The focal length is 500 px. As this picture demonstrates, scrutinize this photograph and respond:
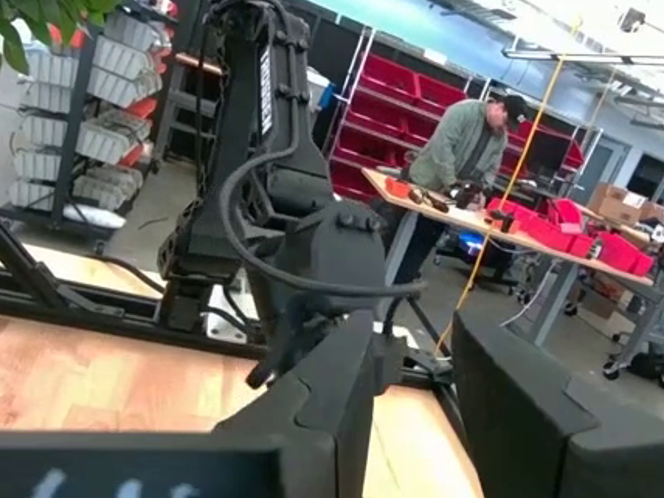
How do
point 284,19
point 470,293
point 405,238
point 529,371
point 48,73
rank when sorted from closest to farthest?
point 529,371 → point 284,19 → point 48,73 → point 405,238 → point 470,293

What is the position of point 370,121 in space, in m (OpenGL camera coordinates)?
(0.307, 1.016, -3.996)

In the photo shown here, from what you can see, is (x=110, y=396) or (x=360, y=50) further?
(x=360, y=50)

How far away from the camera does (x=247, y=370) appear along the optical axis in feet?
2.00

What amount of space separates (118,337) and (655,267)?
3.18 meters

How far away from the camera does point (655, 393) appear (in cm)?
309.9

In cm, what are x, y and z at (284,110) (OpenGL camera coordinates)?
(-4.1, 12.1, -44.3)

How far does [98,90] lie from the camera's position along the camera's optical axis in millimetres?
2341

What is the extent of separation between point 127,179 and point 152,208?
443 millimetres

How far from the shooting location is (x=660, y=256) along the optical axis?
9.471 feet

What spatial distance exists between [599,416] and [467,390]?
0.03 m

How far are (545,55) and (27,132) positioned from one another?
14.528 ft

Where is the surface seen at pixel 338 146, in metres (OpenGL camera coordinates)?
(0.060, 0.818, -4.018)

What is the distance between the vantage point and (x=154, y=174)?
387.2 cm

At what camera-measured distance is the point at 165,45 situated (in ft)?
8.82

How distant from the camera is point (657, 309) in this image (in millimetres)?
2999

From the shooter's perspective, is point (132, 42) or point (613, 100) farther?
point (613, 100)

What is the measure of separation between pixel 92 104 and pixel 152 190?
3.713 ft

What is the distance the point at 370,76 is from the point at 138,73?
6.725 feet

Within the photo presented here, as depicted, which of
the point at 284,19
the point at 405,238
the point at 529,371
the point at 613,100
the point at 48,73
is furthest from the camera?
the point at 613,100

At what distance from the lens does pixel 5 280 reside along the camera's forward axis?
0.59 m

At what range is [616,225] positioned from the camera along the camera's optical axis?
302.0 cm
